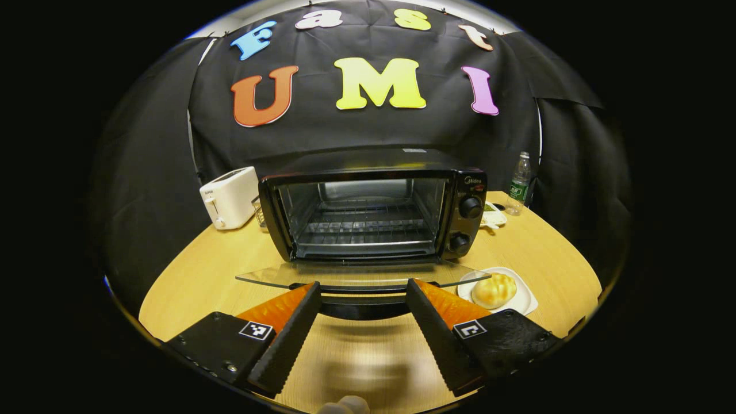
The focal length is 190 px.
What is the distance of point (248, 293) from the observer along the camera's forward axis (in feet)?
0.781

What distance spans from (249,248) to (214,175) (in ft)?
1.728

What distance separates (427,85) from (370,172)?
1.939 feet

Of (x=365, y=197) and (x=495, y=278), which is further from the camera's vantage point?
(x=365, y=197)

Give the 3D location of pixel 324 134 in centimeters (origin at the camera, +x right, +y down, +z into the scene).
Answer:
(-13.9, -28.6, 55.4)

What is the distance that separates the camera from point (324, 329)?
0.192 m

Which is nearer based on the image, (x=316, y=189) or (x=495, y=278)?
(x=495, y=278)

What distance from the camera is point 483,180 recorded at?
0.683 feet

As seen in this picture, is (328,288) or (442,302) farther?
(328,288)

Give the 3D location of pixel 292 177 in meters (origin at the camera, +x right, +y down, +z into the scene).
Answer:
(-0.095, -0.048, 0.221)

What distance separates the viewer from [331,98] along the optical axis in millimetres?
507

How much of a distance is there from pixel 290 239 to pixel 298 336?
0.719 ft

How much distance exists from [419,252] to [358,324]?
0.517ft

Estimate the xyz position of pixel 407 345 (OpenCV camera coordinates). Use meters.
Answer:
(0.053, 0.191, 0.163)

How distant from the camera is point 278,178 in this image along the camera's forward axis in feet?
0.725

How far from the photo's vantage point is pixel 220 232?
0.408 metres

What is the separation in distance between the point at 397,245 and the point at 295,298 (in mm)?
201

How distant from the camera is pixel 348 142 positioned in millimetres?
569

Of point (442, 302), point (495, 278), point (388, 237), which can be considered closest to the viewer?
point (442, 302)

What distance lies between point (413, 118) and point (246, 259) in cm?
67.9

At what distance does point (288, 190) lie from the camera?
266 mm

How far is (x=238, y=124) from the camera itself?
1.634 ft

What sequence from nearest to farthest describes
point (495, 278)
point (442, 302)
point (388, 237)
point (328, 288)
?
point (442, 302) < point (328, 288) < point (495, 278) < point (388, 237)
